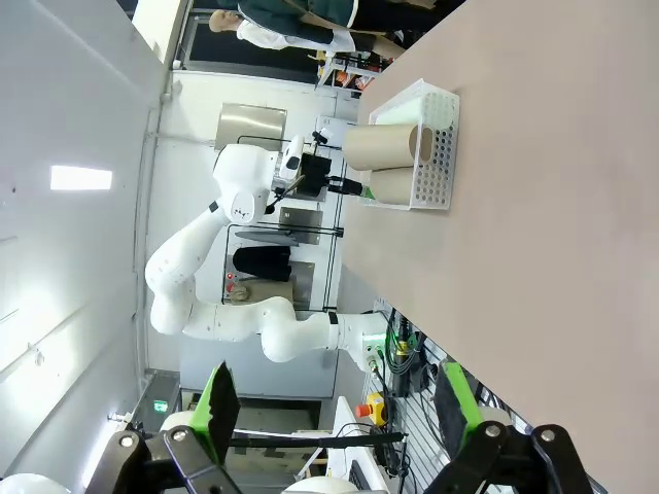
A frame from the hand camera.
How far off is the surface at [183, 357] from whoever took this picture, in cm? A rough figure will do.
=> 399 cm
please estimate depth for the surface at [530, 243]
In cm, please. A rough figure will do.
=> 38 cm
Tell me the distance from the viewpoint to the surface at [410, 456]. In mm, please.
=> 889 mm
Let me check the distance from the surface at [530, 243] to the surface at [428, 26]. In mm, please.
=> 2032 mm
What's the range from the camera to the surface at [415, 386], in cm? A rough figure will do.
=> 90 cm
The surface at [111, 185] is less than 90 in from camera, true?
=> no
